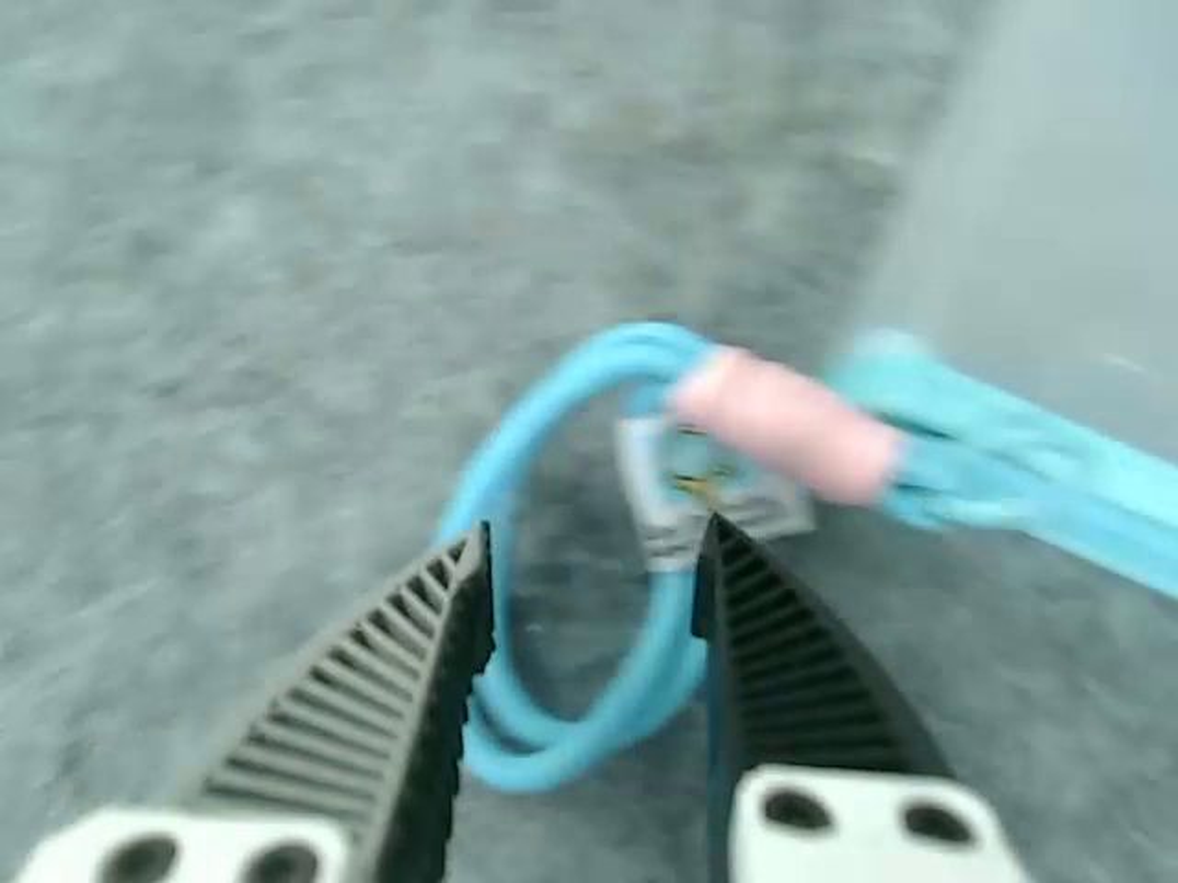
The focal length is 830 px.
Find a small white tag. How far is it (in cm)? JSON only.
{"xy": [665, 458], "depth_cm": 14.2}
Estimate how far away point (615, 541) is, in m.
0.142
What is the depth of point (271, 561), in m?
0.142
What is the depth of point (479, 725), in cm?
13.5
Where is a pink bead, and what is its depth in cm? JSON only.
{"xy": [759, 405], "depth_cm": 11.3}
